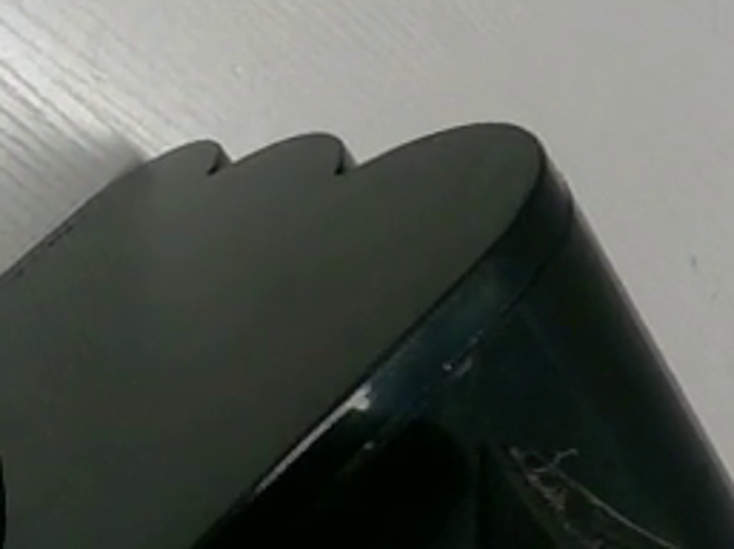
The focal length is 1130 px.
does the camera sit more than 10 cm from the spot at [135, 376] Yes
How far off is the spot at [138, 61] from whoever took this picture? Somewhere near 31.8 cm.
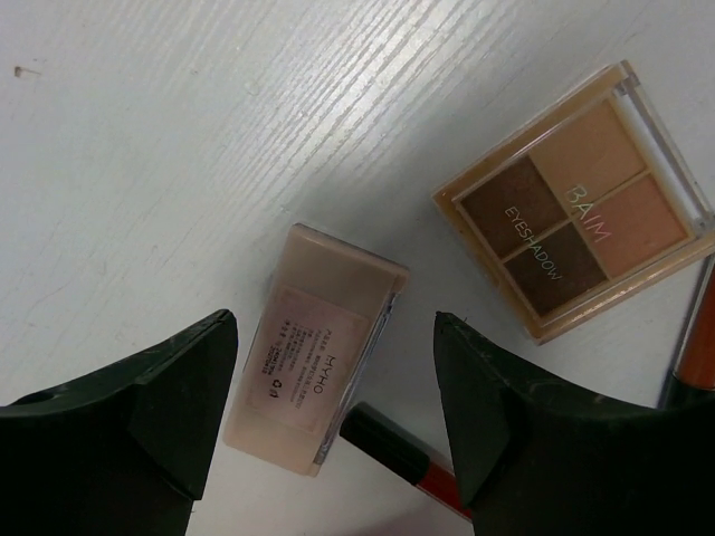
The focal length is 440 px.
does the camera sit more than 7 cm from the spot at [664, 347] Yes
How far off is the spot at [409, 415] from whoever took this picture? Somewhere near 18.6 cm.
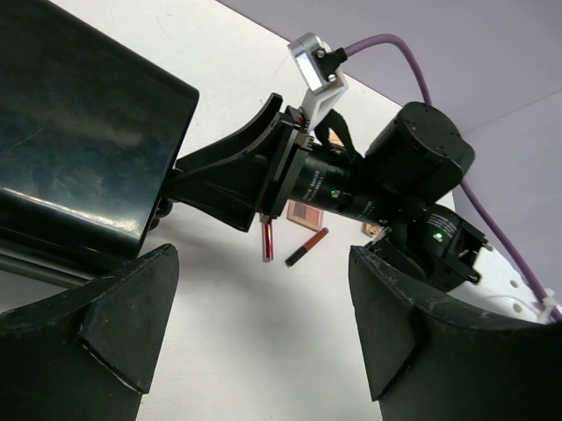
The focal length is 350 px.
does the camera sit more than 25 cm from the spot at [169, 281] No
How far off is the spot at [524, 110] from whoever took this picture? Somewhere near 85.5 cm.
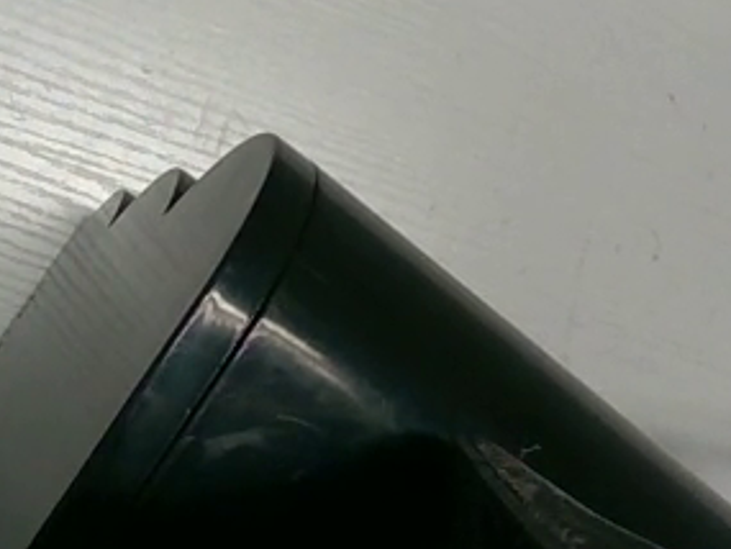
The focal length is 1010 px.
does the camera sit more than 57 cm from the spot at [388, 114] No
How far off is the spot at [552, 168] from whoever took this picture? Somewhere near 38.3 cm.
